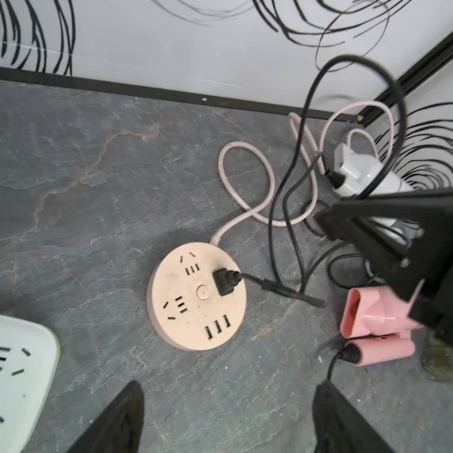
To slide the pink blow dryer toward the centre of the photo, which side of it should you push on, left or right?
right
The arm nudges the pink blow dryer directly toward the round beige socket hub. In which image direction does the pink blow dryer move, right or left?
left
